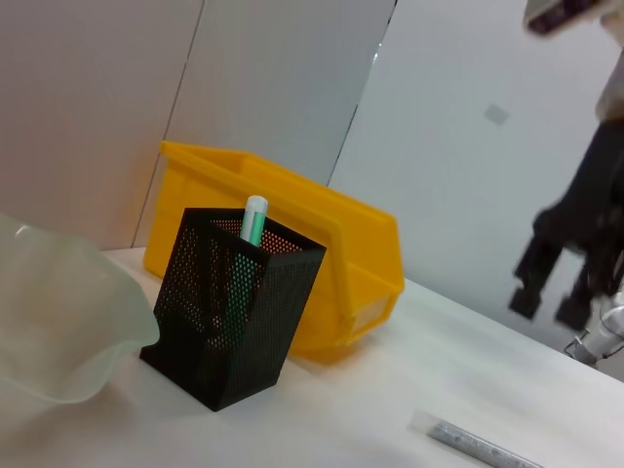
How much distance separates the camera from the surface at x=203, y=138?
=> 622 millimetres
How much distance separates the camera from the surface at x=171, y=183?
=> 522 millimetres
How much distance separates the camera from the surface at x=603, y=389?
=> 698 millimetres
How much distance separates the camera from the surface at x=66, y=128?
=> 471 millimetres
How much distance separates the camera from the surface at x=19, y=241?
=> 401 millimetres
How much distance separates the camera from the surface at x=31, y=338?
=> 372 millimetres
